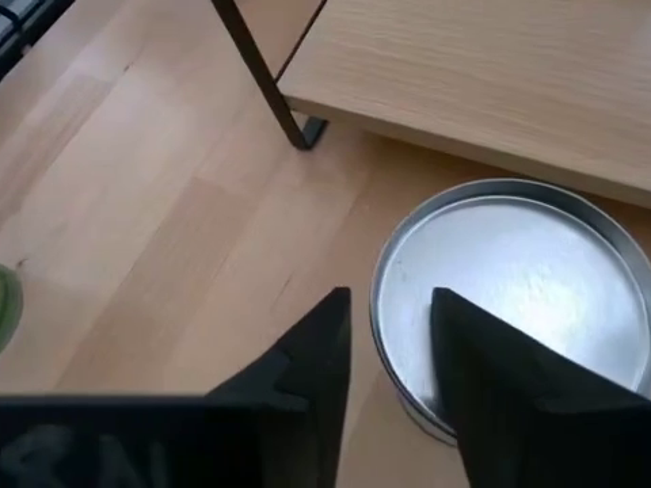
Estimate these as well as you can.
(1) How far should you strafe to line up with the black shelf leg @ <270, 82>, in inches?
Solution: 1.9 in left.
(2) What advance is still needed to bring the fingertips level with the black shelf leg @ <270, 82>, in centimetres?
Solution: 12.1 cm.
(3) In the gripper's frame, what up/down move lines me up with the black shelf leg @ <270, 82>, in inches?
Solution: 2.1 in up.
